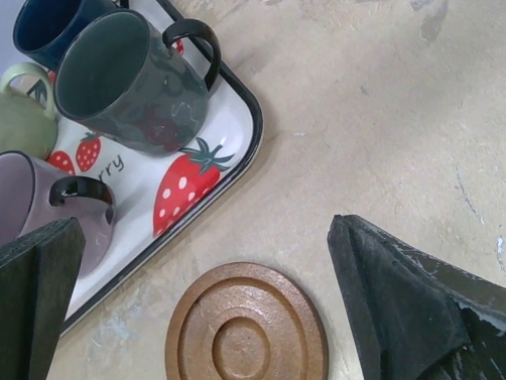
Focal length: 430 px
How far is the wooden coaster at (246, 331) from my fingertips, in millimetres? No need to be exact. ~155mm
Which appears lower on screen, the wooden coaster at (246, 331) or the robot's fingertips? the wooden coaster at (246, 331)
